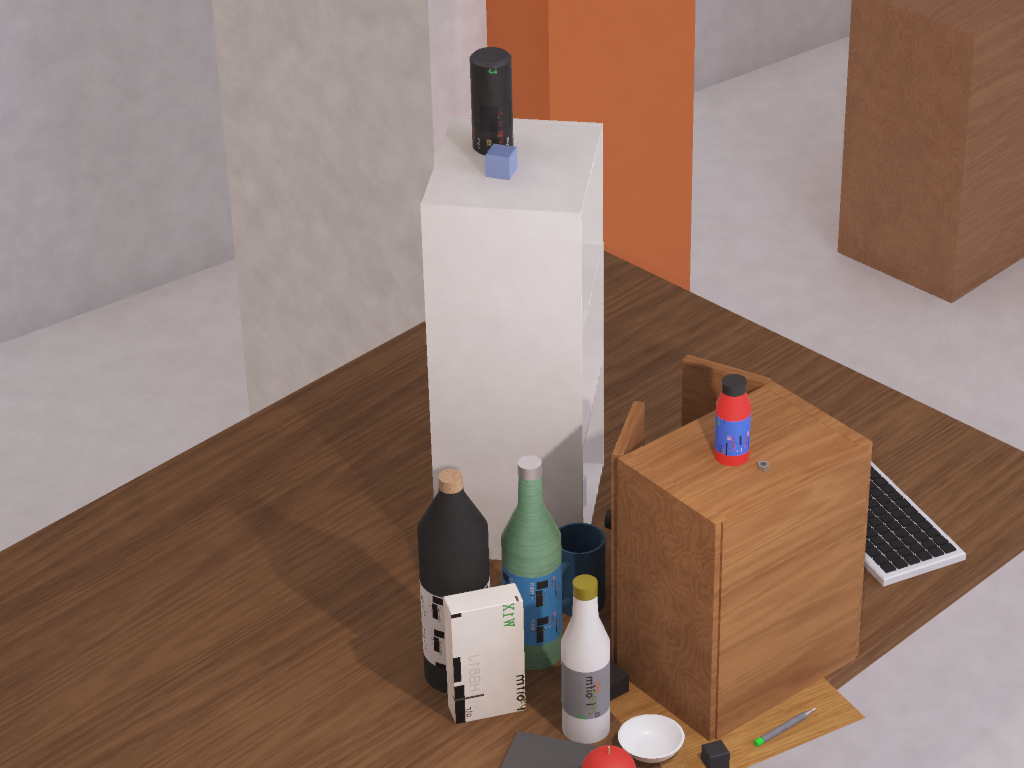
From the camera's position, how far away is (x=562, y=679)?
3.28m

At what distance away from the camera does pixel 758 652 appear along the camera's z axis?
3282mm

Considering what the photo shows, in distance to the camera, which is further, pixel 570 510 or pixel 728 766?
pixel 570 510

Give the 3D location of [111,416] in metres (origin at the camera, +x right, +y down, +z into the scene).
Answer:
(-0.832, 0.068, 5.528)

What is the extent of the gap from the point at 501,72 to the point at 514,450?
0.51 m

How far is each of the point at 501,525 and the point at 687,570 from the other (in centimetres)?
44.9

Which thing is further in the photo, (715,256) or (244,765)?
(715,256)

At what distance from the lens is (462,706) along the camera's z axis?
332.8 centimetres

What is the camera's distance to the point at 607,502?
3725mm

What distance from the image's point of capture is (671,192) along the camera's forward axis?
4.83m

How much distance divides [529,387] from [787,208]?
2.83 meters

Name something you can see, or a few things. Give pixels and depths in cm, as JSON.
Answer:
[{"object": "bottle", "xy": [535, 567], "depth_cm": 333.4}, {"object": "bowl", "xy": [651, 737], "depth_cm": 330.7}]

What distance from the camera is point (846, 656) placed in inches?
134.41

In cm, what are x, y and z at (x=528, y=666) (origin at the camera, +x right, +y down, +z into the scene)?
(2.1, 36.4, 342.4)

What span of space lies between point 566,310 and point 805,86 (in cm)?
343.8

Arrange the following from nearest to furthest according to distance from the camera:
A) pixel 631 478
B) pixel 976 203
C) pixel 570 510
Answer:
pixel 631 478 < pixel 570 510 < pixel 976 203

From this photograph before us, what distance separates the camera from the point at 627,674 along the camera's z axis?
337.1cm

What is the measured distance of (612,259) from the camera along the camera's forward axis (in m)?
4.27
